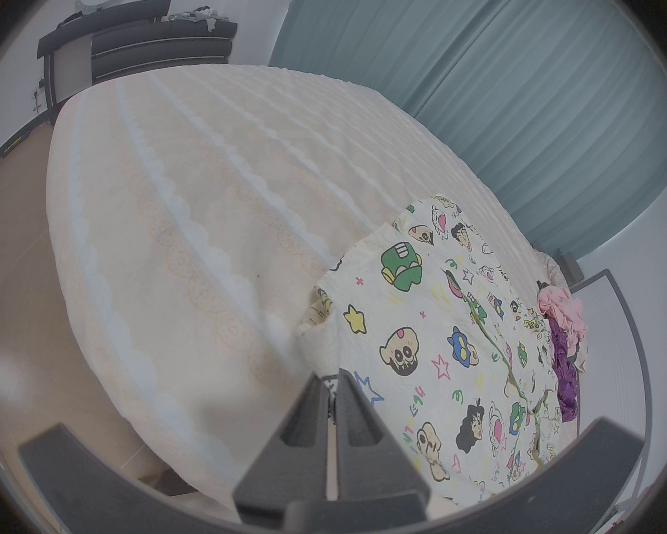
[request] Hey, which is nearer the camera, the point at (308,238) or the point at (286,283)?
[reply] point at (286,283)
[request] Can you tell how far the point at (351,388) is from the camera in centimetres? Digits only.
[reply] 7.1
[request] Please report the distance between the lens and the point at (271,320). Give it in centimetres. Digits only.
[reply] 11.7
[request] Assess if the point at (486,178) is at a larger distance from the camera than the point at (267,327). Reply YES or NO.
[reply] YES
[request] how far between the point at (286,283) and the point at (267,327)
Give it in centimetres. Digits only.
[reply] 3.5
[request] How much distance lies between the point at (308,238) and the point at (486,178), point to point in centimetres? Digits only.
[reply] 156.4
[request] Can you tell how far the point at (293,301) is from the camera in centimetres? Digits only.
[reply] 13.1
